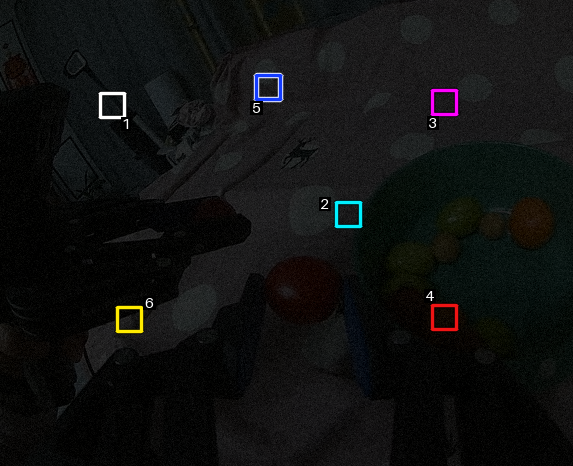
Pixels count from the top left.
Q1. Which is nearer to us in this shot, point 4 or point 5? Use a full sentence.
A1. Of point 4 and point 5, the camera is closer to point 4.

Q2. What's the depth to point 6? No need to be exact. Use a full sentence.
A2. Point 6 has a depth from the camera of 351 millimeters.

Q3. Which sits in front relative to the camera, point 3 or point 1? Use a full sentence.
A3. The nearer to the camera, of point 3 and point 1, is point 3.

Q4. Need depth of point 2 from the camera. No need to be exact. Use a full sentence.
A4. Point 2 lies at roughly 319 millimeters from the camera.

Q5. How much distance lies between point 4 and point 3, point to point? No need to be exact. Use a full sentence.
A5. distance from point 4 to point 3 is roughly 404 millimeters

